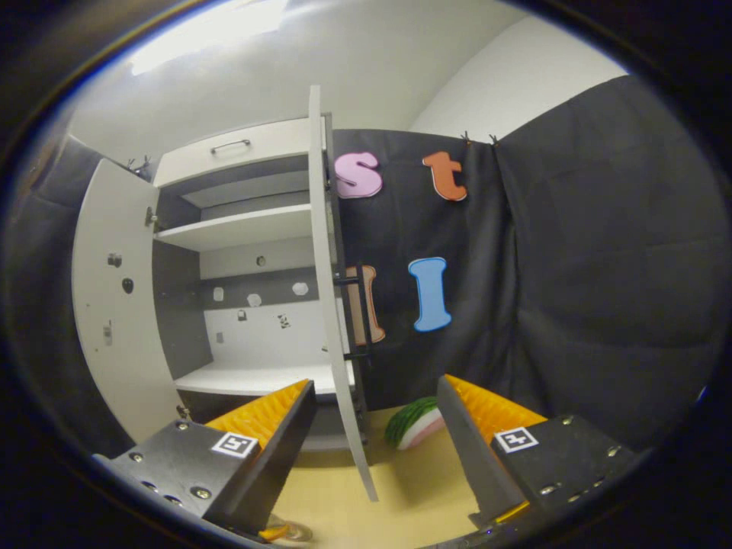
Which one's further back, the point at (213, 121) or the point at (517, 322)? the point at (213, 121)
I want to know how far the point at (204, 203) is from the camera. 0.668 metres
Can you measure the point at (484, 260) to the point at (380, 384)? 0.709 metres
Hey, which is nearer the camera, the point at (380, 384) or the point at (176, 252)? the point at (176, 252)
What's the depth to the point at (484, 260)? 0.924 metres
